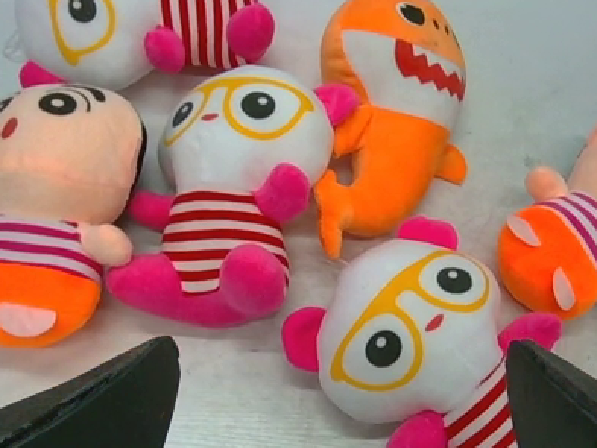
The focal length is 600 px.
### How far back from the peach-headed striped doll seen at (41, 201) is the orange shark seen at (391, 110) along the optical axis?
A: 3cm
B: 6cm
B: 6cm

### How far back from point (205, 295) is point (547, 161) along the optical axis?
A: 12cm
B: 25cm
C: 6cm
A: 12cm

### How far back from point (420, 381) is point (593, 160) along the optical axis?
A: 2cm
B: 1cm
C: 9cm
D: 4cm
C: 9cm

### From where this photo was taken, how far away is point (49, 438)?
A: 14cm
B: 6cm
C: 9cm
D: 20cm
C: 9cm

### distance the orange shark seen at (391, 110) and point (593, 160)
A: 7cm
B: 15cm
B: 15cm

